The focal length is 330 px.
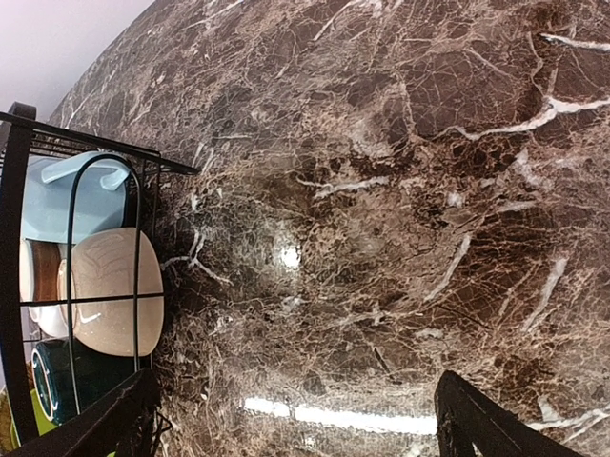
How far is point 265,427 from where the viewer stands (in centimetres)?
21.0

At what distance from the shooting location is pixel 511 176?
14.1 centimetres

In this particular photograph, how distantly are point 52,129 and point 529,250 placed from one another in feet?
0.870

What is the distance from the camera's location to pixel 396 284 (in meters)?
0.171

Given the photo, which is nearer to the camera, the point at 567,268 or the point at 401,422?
the point at 567,268

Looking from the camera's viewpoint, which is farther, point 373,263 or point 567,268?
point 373,263

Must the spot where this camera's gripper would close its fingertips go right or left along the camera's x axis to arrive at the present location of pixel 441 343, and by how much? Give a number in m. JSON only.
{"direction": "right", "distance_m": 0.077}

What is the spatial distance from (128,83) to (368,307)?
1.285 feet

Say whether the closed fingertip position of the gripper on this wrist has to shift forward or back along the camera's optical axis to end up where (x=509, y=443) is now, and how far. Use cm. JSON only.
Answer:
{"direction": "back", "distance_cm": 4.1}

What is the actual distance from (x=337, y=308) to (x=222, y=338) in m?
0.100

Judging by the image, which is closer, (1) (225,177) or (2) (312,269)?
(2) (312,269)

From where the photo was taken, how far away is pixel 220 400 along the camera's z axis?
23.4 centimetres

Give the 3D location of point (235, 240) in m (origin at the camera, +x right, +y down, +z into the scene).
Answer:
(-0.044, 0.008, 0.233)

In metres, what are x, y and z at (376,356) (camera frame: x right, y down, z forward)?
(0.046, 0.072, 0.173)

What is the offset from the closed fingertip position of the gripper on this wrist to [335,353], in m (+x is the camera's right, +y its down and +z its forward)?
(0.024, 0.023, 0.093)

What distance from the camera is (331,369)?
7.37 inches

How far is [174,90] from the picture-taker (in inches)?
11.55

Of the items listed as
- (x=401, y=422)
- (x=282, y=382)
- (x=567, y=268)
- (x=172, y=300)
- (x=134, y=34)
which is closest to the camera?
(x=567, y=268)

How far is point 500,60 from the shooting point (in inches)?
5.62

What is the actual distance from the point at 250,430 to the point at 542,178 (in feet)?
0.840

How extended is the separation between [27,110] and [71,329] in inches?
5.17

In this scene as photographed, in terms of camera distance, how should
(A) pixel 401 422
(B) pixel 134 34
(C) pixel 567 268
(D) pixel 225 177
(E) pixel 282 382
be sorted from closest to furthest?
1. (C) pixel 567 268
2. (A) pixel 401 422
3. (E) pixel 282 382
4. (D) pixel 225 177
5. (B) pixel 134 34

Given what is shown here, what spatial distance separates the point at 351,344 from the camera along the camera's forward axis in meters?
0.182

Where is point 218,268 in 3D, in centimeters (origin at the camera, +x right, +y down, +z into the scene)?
(-5.9, 3.0, 24.1)

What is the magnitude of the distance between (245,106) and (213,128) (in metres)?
0.036

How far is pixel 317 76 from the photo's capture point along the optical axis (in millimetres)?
206

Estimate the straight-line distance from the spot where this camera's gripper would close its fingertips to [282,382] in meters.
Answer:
0.123
